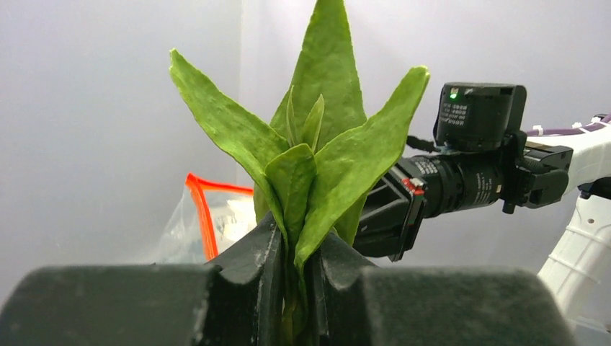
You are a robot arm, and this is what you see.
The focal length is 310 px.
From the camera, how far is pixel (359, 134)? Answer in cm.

~9.9 centimetres.

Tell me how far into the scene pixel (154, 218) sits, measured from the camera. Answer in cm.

~76.5 centimetres.

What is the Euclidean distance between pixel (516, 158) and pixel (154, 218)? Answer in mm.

~747 millimetres.

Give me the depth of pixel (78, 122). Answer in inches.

~22.7 inches.

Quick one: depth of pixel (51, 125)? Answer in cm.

~53.8 centimetres.

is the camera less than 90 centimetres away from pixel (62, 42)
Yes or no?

Yes.

